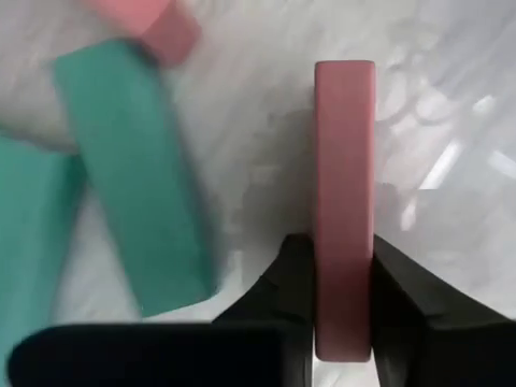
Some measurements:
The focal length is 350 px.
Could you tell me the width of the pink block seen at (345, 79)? Best guess: 0.013m.
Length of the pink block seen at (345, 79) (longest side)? 0.072m or so.
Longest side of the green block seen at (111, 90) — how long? I'd put the green block seen at (111, 90) at 0.074m.
